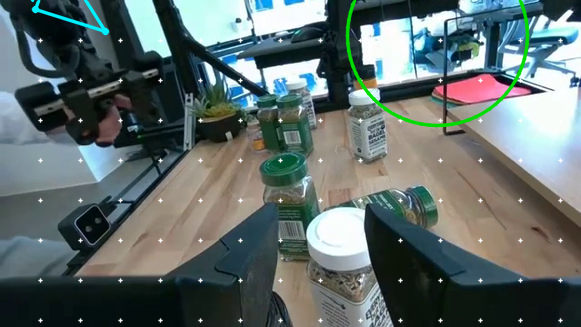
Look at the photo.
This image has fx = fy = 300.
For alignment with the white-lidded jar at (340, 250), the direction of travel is right.
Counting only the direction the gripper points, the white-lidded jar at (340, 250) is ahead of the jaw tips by 4.2 cm.
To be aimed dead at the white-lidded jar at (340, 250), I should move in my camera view down.
